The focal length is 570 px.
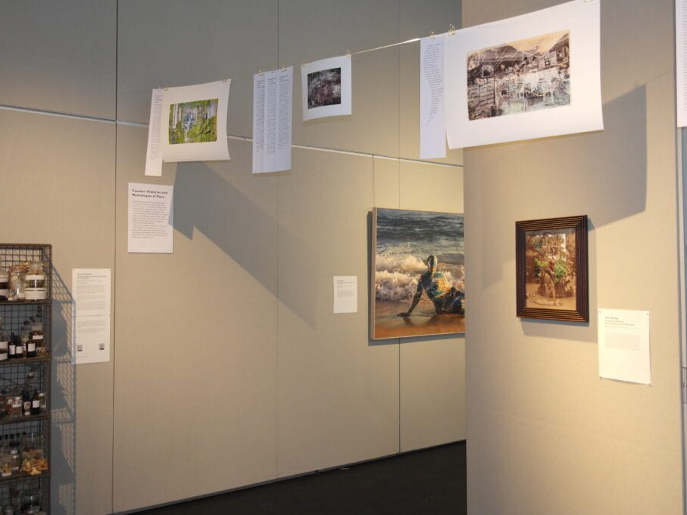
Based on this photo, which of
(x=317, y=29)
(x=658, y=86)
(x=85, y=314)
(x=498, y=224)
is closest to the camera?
(x=658, y=86)

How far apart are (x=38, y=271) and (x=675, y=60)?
11.9ft

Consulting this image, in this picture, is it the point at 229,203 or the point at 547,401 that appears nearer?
the point at 547,401

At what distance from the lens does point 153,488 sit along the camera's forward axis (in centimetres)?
422

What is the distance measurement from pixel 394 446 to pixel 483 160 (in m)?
3.40

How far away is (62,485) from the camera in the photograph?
3.91 meters

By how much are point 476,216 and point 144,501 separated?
10.4 ft

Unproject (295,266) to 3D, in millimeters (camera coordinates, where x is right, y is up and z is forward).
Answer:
(-418, -78, 4928)

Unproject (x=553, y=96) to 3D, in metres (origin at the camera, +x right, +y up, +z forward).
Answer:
(0.84, 0.64, 2.27)

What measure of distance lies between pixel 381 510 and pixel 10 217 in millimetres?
3286

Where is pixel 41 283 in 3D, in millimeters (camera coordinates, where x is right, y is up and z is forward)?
(-1893, -161, 3593)

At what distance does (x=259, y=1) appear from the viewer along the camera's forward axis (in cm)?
478

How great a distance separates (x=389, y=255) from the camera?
5393 millimetres

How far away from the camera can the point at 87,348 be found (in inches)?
157

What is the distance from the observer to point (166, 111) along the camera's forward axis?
3.65 m

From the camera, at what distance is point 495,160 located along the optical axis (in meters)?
2.96

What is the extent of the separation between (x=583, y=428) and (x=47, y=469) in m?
3.16

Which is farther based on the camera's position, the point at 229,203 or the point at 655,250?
the point at 229,203

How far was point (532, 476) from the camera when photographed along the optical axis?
2730 mm

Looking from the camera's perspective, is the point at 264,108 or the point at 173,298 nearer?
the point at 264,108

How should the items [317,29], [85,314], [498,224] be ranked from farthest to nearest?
[317,29], [85,314], [498,224]

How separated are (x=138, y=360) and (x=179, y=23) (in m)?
2.58

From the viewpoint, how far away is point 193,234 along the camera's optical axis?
14.6 feet
